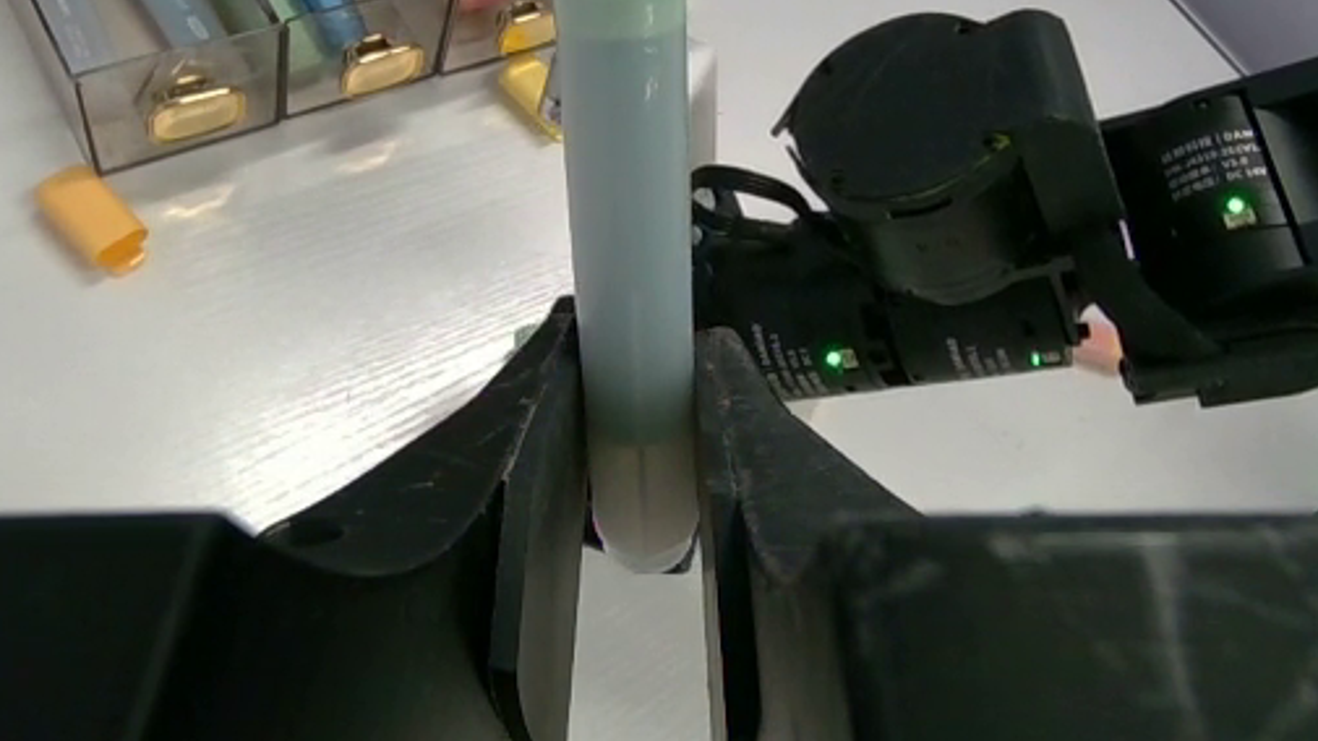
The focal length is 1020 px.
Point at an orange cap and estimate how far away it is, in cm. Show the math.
Pixel: (92, 223)
Edge pixels: (49, 178), (133, 267)
Size in pixels = sqrt((133 - 49)^2 + (267 - 178)^2) = 122 px
True size: about 4.5 cm
Depth = focal length * true size / size in pixels = 1020 * 4.5 / 122 = 37.6 cm
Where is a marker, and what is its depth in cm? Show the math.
Pixel: (627, 116)
Edge pixels: (564, 142), (689, 137)
Size in pixels = sqrt((689 - 564)^2 + (142 - 137)^2) = 125 px
True size: about 1.3 cm
Depth = focal length * true size / size in pixels = 1020 * 1.3 / 125 = 10.6 cm
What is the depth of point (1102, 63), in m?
0.696
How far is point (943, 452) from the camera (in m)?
0.479
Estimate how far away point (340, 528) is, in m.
0.076
